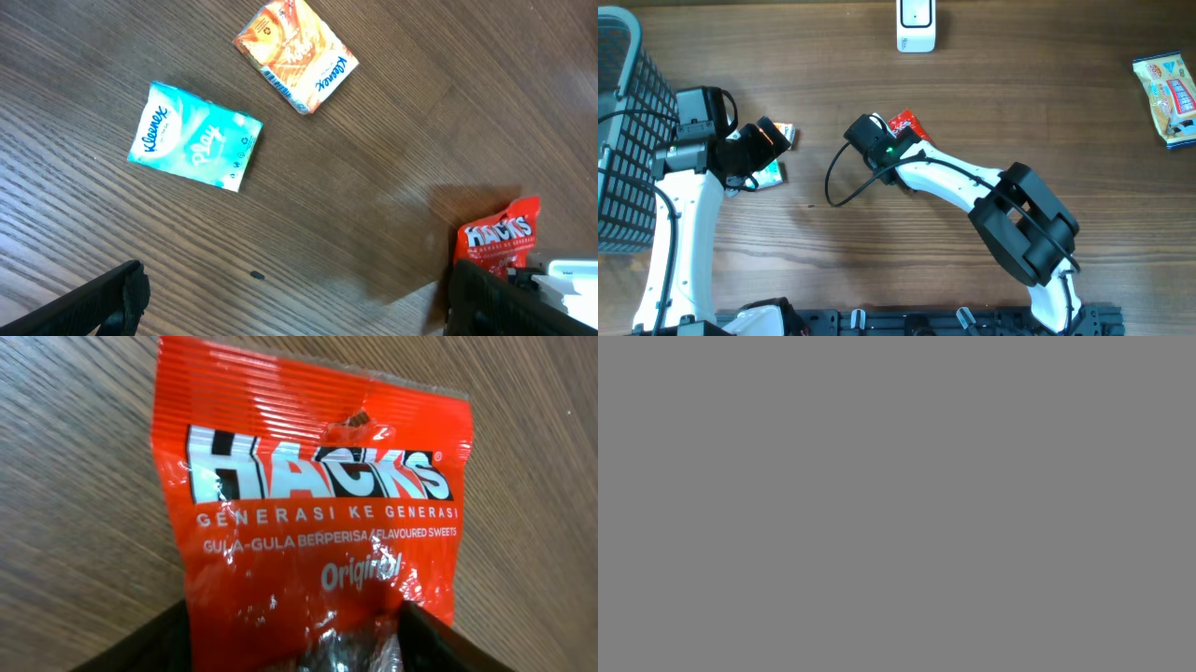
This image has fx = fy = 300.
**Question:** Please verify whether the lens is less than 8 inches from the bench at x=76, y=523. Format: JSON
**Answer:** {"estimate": true}

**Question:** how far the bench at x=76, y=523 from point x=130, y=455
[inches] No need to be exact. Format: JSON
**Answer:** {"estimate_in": 1}

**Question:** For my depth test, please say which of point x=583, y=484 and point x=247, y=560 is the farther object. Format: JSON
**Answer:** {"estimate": "point x=583, y=484"}

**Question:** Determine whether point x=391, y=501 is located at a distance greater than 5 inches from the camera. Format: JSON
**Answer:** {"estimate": false}

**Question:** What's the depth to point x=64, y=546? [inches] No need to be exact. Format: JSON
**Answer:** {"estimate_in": 3}

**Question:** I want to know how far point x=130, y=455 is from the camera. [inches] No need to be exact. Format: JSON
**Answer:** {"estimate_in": 3}

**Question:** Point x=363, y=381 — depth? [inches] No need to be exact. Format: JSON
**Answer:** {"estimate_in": 3}

